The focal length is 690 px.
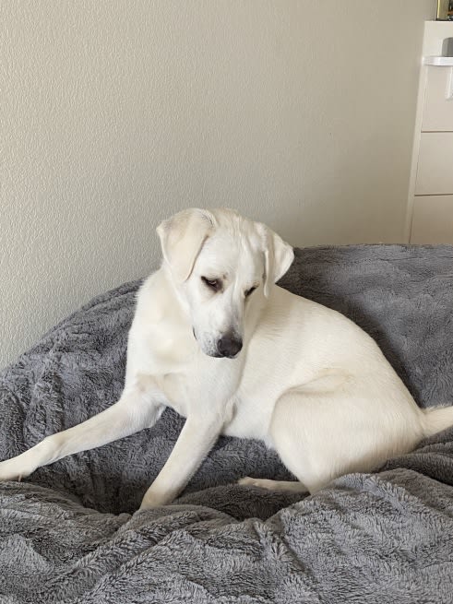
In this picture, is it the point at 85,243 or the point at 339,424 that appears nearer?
the point at 339,424

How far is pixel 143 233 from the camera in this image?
2.11 meters

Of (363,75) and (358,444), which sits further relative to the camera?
(363,75)

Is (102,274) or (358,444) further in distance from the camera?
(102,274)

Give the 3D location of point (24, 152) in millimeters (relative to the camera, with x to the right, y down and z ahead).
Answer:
(-472, -346, 1684)

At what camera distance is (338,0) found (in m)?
2.68

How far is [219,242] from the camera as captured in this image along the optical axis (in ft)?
4.47

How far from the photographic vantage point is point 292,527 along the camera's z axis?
3.57 feet

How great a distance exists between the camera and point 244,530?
1095mm

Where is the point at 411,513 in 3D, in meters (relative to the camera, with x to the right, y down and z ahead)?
(0.29, 0.33, 1.05)

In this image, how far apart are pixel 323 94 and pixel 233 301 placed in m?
1.59

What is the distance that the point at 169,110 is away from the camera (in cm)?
210

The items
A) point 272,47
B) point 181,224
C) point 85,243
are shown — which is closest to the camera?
point 181,224

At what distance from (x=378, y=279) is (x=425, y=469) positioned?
28.8 inches

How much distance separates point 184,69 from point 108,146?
40 cm

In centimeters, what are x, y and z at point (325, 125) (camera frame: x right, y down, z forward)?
(39, -68, 275)

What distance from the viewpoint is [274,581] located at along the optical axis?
100 centimetres

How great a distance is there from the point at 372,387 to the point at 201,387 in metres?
0.37

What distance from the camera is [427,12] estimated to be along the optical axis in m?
3.15

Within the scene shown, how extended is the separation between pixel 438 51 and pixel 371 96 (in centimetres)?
45

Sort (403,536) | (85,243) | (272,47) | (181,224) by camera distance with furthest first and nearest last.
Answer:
1. (272,47)
2. (85,243)
3. (181,224)
4. (403,536)

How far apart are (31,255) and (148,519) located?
83 cm

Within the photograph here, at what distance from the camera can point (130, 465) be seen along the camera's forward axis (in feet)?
5.11
